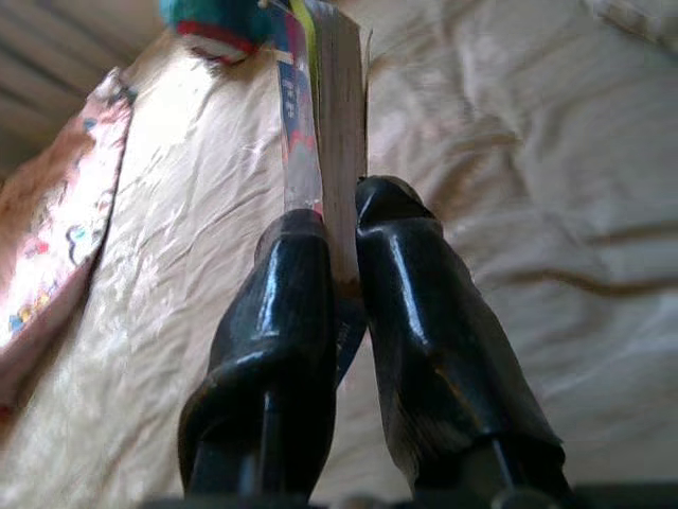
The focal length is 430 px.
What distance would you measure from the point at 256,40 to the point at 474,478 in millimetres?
805

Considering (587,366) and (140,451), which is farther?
(140,451)

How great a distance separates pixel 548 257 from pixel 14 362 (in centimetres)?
82.7

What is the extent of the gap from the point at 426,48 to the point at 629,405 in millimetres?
415

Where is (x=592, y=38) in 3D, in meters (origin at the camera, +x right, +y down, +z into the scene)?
(0.221, -0.182, 0.352)

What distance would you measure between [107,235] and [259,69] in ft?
1.423

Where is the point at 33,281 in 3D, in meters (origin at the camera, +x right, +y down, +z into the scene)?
(-0.638, 0.064, 0.887)

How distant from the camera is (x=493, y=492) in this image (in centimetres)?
6.0

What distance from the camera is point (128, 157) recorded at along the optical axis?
94.0 cm

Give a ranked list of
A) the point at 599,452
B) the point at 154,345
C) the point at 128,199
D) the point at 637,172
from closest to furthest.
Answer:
the point at 599,452
the point at 637,172
the point at 154,345
the point at 128,199

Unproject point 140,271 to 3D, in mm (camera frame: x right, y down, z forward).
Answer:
(-312, 33, 675)

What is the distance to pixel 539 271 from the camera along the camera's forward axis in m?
0.288

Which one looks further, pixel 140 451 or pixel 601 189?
pixel 140 451

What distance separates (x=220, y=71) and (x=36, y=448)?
2.324 feet

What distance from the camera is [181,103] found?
2.922ft

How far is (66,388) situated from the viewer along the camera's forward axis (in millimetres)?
644

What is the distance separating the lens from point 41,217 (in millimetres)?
1076

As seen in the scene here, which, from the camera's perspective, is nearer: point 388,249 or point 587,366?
point 388,249

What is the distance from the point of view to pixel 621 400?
0.742 ft

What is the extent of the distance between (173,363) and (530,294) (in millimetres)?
413

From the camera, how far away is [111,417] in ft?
1.754

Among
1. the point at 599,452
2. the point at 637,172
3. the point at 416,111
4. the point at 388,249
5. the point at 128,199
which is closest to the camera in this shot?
the point at 388,249

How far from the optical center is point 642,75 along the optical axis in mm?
311
